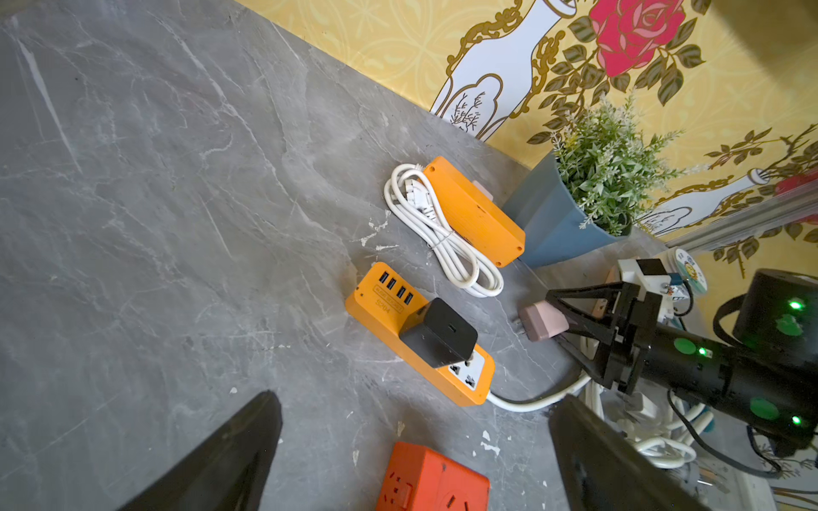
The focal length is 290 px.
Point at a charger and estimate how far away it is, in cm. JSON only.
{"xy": [437, 333], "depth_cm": 22.0}
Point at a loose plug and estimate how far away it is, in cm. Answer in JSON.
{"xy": [542, 320], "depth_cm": 29.1}
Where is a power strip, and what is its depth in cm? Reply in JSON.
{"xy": [375, 309], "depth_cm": 25.9}
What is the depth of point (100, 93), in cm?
25.7
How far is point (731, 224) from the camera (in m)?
0.649
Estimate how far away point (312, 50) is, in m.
0.410
